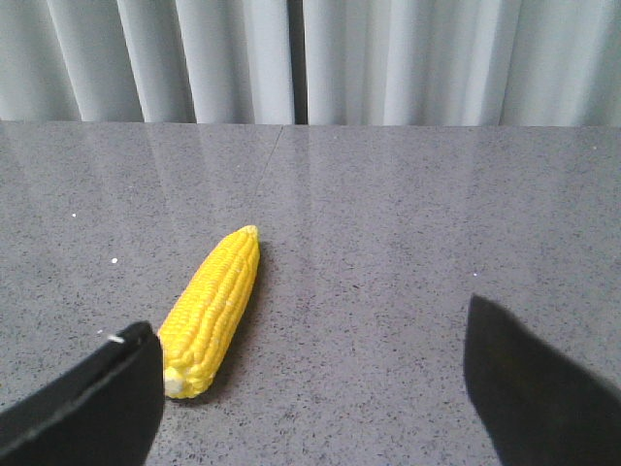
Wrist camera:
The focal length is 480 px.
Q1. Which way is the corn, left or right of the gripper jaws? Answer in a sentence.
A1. With the gripper as reference, the corn sits to the left.

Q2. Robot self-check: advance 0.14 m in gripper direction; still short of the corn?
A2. Yes

